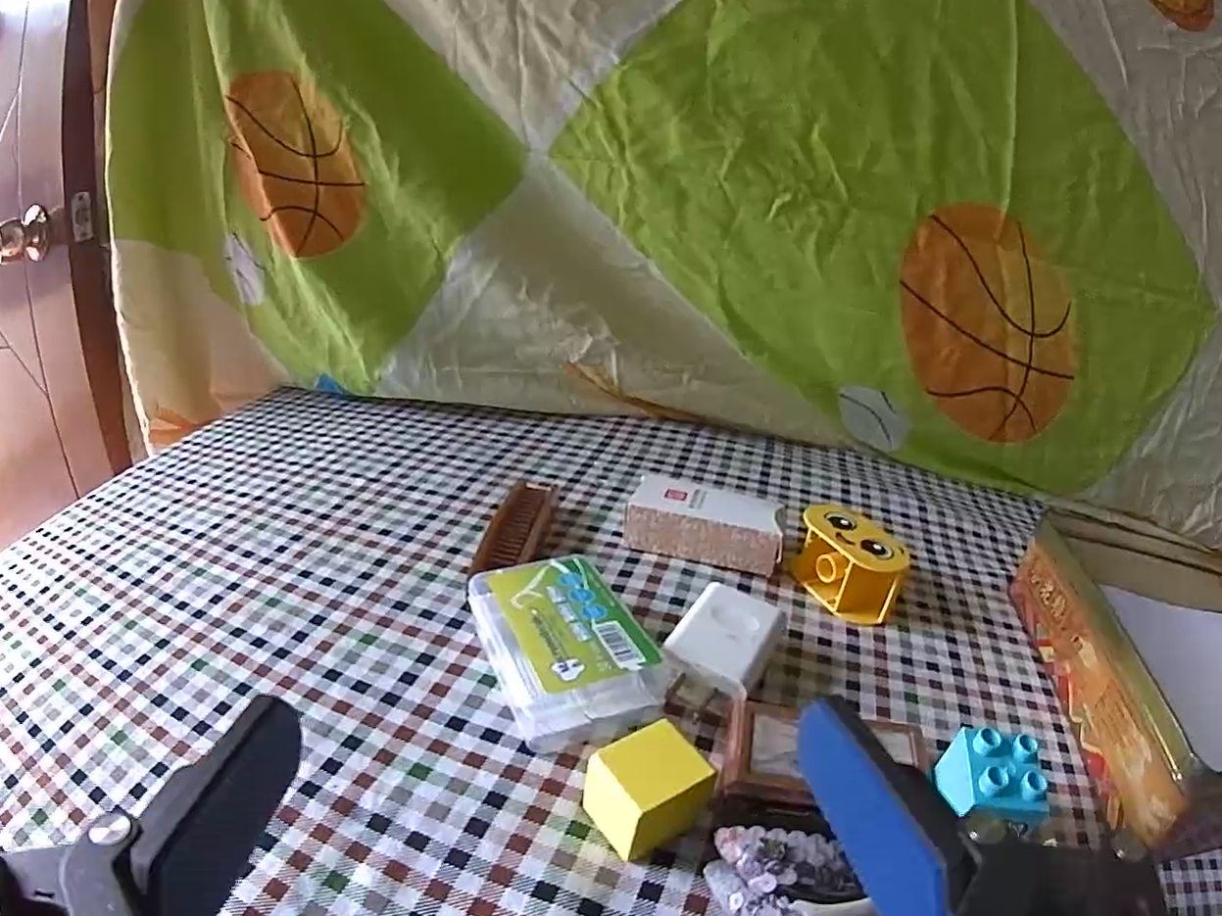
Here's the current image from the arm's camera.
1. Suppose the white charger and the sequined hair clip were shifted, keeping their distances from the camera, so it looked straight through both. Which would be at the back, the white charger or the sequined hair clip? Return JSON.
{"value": "the white charger"}
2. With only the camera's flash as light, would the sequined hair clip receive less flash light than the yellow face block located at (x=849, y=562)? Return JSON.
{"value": "no"}
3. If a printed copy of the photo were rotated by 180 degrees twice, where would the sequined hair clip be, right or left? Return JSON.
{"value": "right"}
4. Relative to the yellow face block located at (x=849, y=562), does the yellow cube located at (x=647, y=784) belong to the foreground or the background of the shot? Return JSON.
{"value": "the foreground"}
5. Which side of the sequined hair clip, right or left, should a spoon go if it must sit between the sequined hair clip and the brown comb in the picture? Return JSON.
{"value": "left"}
